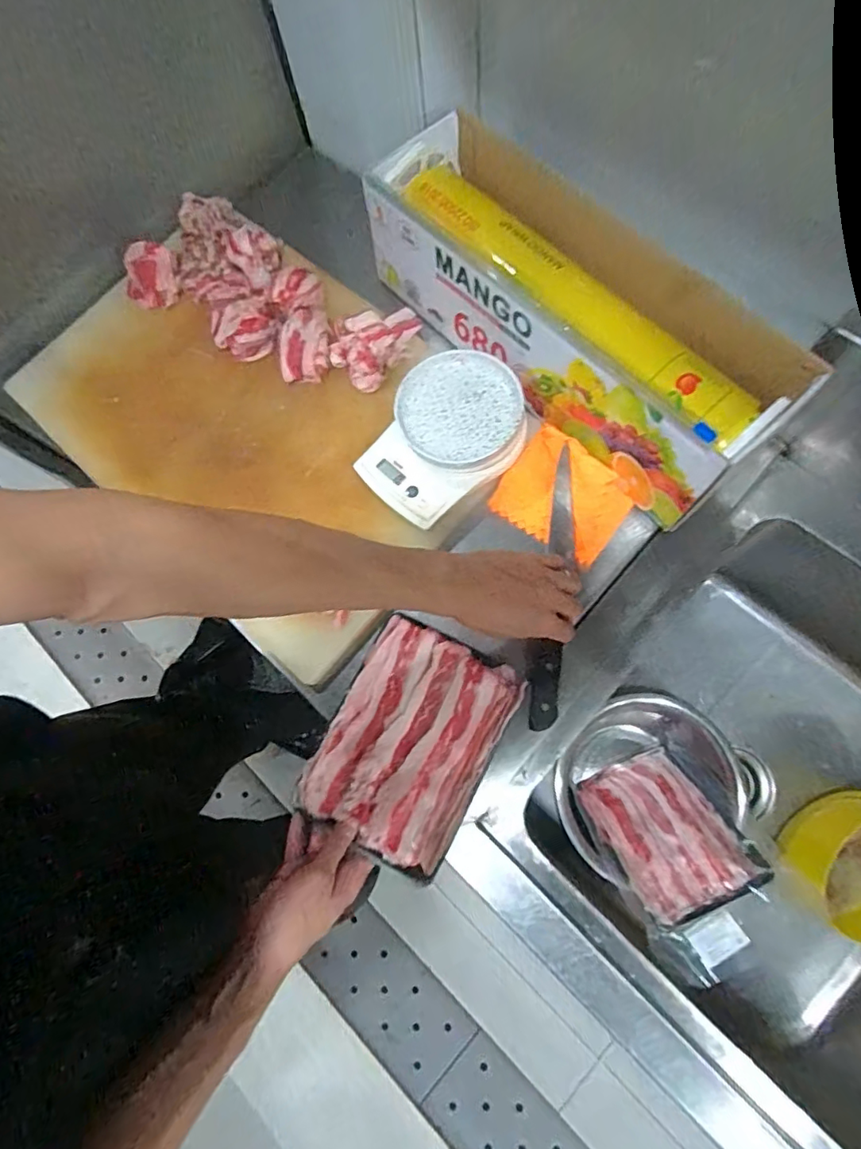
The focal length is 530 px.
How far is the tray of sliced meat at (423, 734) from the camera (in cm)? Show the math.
Endpoints: (469, 648), (366, 855)
Physical size ~ 23.1 cm
Size in the image = sqrt((469 - 366)**2 + (855 - 648)**2) = 231 px
Depth = focal length * physical size / size in the image = 530 * 23.1 / 231 = 53.0 cm
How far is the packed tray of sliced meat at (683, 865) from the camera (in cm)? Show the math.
Endpoints: (577, 782), (711, 955)
Physical size ~ 29.1 cm
Size in the image = sqrt((711 - 577)**2 + (955 - 782)**2) = 219 px
Depth = focal length * physical size / size in the image = 530 * 29.1 / 219 = 70.4 cm
